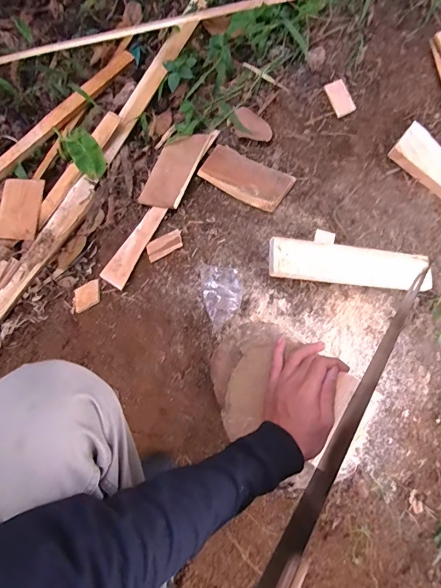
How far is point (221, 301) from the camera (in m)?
0.629
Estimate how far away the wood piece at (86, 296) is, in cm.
74.8
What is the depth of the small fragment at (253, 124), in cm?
74.2
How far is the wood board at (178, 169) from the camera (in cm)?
76.8
